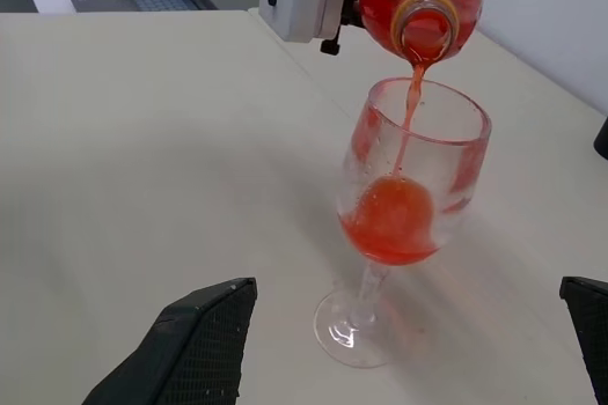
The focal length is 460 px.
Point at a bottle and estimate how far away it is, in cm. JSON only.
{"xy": [420, 13], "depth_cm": 20.5}
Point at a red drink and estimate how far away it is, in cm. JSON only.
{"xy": [387, 227], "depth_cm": 22.3}
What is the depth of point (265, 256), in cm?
35.0
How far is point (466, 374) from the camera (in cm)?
31.2
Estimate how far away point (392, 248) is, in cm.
23.1
